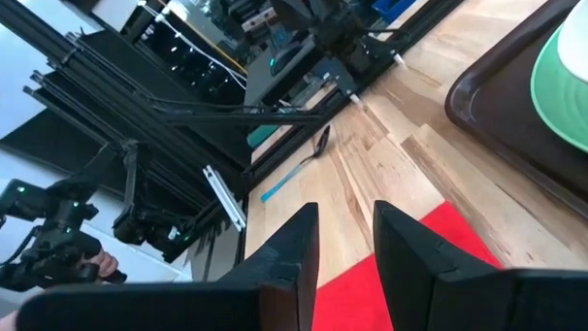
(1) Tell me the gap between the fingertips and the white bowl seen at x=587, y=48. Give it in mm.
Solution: 263 millimeters.
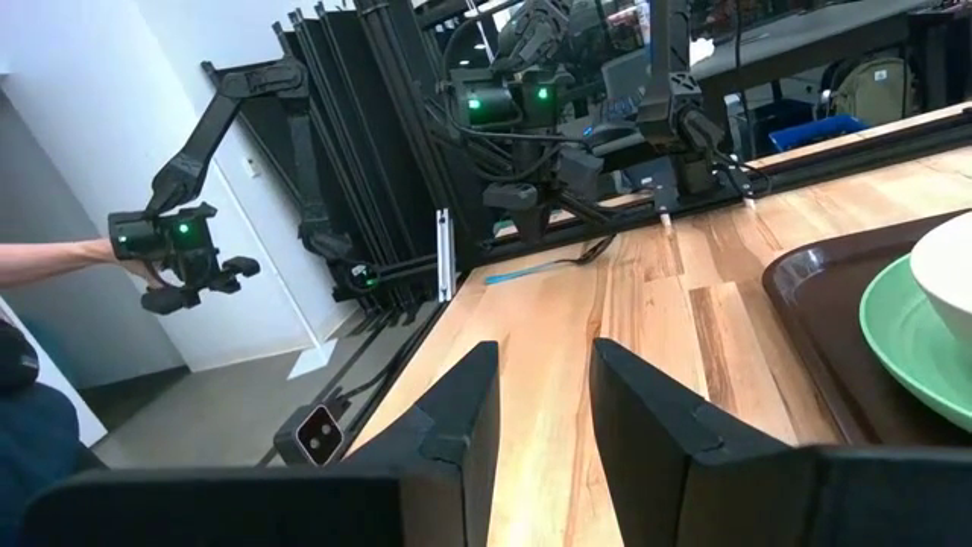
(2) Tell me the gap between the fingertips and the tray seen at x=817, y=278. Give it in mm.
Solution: 425 millimeters.
